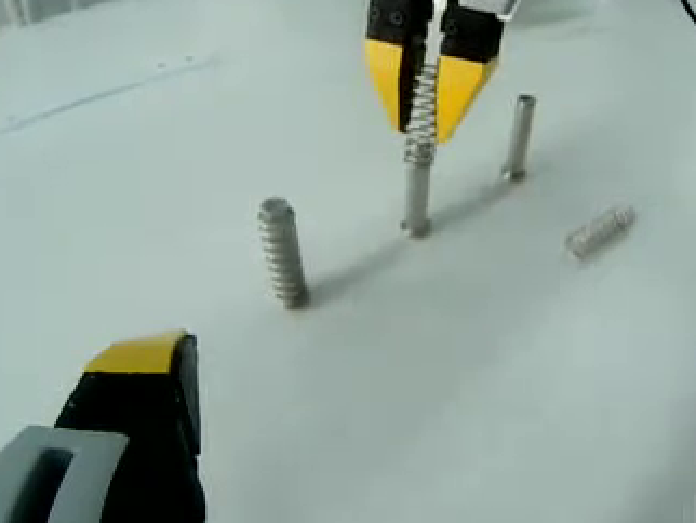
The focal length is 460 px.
Operator: Depth to pixel [457, 446], please.
Robot: 16.5 cm
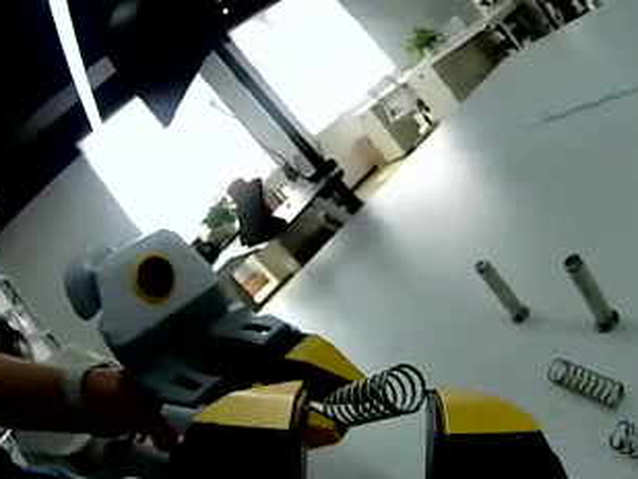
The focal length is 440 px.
Operator: Depth to pixel [486, 1], please.
Robot: 348.4 cm
